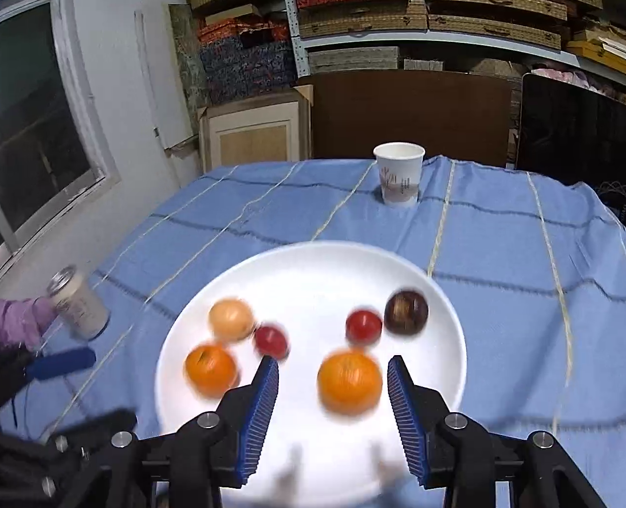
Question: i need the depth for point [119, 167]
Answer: About 1185 millimetres from the camera.

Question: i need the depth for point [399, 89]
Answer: About 1061 millimetres from the camera.

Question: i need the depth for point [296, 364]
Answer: About 247 millimetres from the camera.

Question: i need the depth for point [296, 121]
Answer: About 1257 millimetres from the camera.

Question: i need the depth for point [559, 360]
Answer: About 182 millimetres from the camera.

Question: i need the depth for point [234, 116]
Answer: About 1366 millimetres from the camera.

